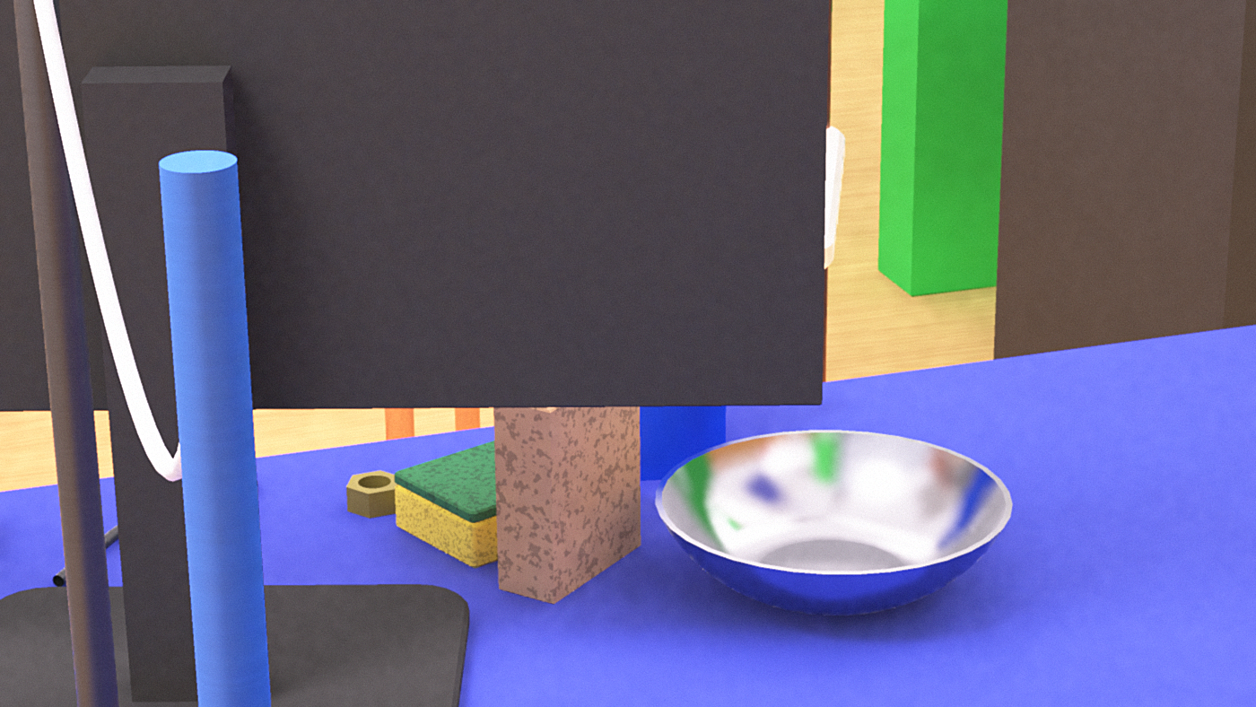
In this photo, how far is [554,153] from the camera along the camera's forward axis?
3.629 ft

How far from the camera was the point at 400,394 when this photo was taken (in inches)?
45.01

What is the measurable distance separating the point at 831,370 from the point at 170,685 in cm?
237.5

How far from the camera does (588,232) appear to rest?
111.8cm

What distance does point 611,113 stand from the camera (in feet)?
3.609

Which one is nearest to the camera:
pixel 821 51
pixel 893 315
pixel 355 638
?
pixel 821 51

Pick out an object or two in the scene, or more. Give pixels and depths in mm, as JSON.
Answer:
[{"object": "box", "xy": [564, 495], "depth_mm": 1260}]

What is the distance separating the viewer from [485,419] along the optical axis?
3347 mm

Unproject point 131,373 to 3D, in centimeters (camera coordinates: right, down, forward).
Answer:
(-15.1, 0.6, 83.7)

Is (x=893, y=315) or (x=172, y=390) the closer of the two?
(x=172, y=390)

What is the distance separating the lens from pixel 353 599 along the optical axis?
1.255 meters

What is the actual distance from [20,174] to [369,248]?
143 millimetres

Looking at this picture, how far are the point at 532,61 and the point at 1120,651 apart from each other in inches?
14.94

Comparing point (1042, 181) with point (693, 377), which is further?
point (1042, 181)

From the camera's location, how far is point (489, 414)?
3361mm

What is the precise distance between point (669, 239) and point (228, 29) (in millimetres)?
195

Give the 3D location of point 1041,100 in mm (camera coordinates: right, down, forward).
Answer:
(475, -292, 3168)

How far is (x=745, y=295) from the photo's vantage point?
3.698 feet
